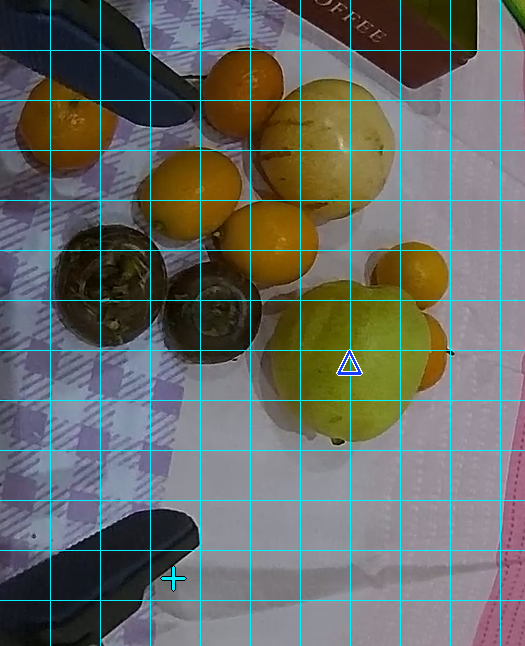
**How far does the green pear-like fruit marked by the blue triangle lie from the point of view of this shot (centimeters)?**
17.1 centimeters

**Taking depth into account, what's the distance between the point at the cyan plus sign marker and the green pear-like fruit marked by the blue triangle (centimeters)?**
11.5 centimeters

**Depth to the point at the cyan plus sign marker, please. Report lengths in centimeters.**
18.0 centimeters

